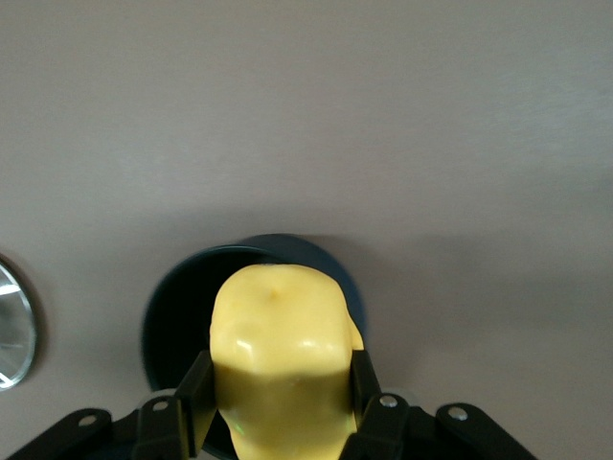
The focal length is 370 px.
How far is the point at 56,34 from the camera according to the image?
1.144 ft

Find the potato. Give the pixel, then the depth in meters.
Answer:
(280, 359), 0.134 meters

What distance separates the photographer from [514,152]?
0.277m

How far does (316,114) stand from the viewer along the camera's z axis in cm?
30.6

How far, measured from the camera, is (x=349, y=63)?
0.294 m

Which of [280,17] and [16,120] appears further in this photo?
[16,120]

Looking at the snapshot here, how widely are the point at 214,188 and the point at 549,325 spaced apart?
0.302m

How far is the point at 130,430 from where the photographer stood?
0.108 m

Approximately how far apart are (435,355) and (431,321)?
0.030 metres

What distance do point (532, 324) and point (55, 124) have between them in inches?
18.56

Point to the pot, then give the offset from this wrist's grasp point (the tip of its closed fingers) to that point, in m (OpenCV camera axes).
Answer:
[177, 310], offset (-0.098, 0.006, 0.142)

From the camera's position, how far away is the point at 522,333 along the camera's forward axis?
0.296 meters

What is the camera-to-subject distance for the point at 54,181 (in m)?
0.375

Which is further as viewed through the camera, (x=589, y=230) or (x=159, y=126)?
(x=159, y=126)

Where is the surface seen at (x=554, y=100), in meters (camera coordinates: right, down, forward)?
(0.178, -0.095, 0.266)

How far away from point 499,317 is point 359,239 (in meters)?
0.129

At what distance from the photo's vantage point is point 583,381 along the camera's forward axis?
11.44 inches

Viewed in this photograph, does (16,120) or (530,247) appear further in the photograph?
(16,120)

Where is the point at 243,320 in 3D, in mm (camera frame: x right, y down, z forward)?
(-25, 34, 142)
